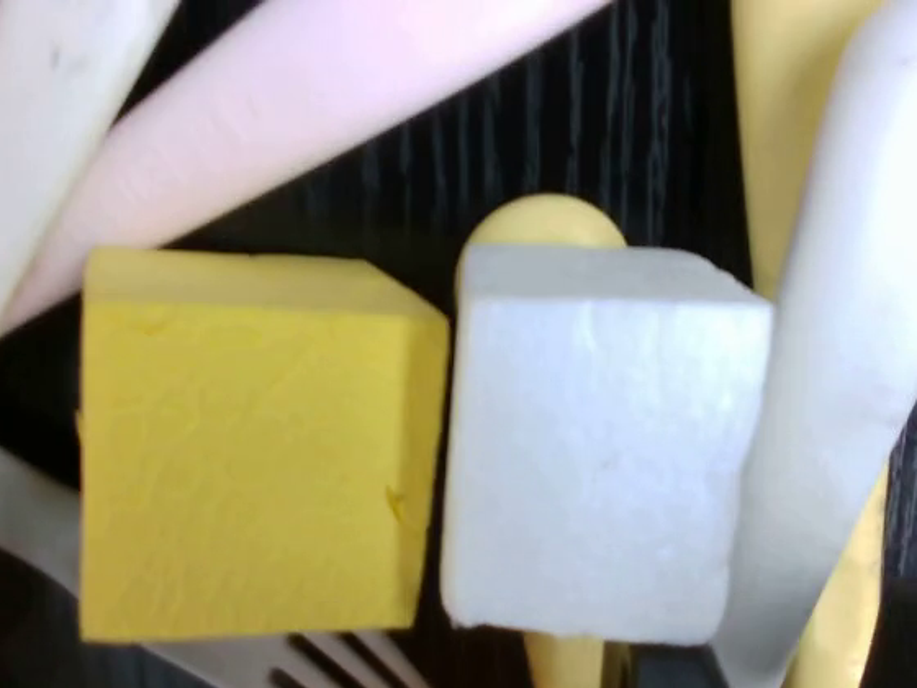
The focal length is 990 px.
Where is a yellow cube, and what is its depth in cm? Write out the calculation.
Location: (254, 451)
Endpoints: (81, 444), (436, 458)
Size in pixels = sqrt((436 - 81)**2 + (458 - 444)**2) = 355 px
Actual size ~ 3.4 cm
Depth = focal length * actual size / size in pixels = 990 * 3.4 / 355 = 9.5 cm
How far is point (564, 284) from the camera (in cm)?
9.6
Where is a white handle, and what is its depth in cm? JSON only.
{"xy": [835, 361], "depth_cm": 10.7}
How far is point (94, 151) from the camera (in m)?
0.115
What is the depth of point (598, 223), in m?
0.117
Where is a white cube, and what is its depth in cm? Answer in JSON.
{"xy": [598, 444], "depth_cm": 9.4}
